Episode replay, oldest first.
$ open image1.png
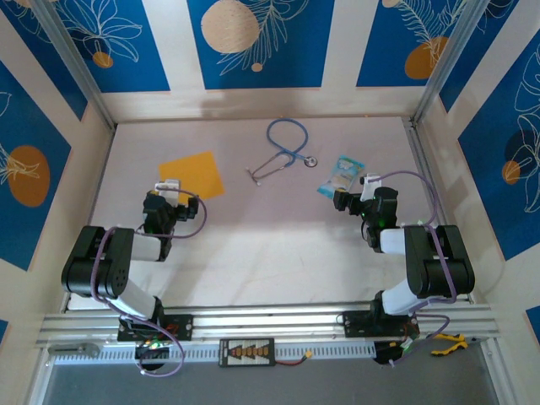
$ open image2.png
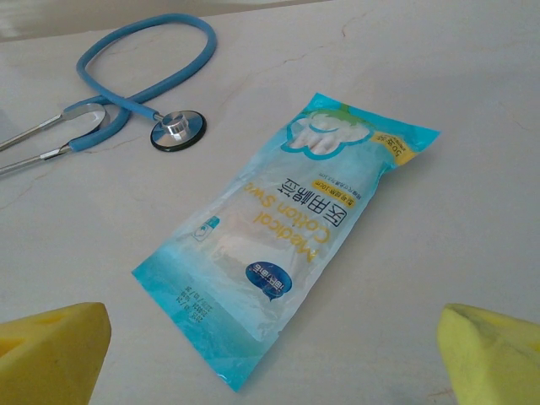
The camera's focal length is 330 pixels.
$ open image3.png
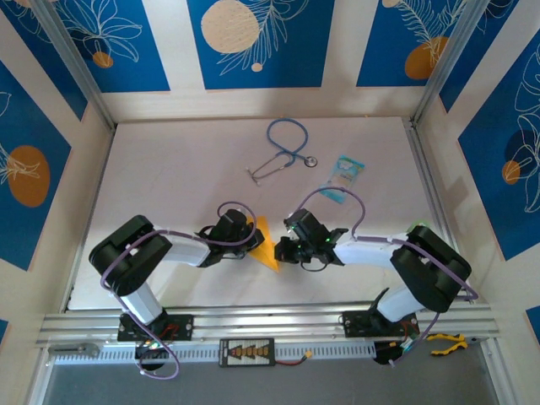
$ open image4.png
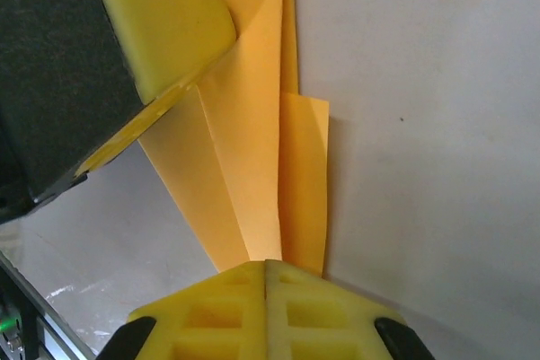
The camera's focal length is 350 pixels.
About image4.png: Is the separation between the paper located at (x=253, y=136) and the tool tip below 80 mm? yes
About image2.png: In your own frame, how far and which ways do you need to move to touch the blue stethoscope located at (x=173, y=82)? left by 92 mm; up by 34 mm; forward by 253 mm
